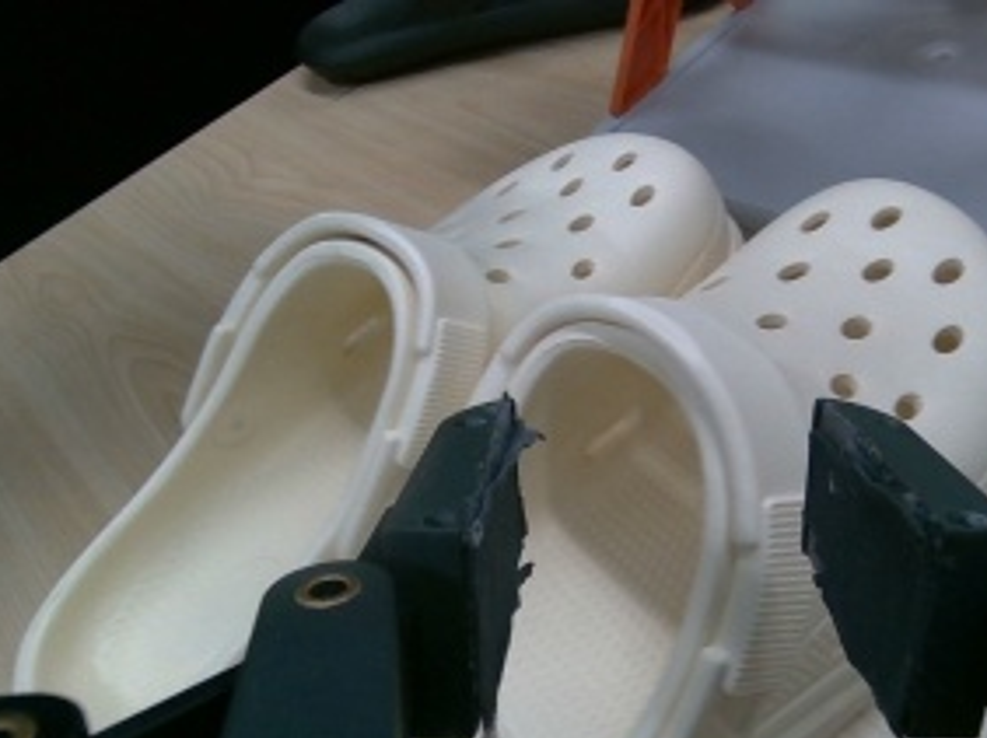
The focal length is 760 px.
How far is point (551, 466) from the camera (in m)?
0.21
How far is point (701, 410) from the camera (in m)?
0.14
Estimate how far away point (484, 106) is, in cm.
42.8
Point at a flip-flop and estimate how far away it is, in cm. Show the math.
Pixel: (292, 428)
Endpoints: (26, 639), (637, 137)
Apparent span = sqrt((637 - 26)**2 + (639 - 137)**2) = 791 px
Actual span ~ 23.1 cm
Depth = focal length * actual span / apparent span = 760 * 23.1 / 791 = 22.2 cm
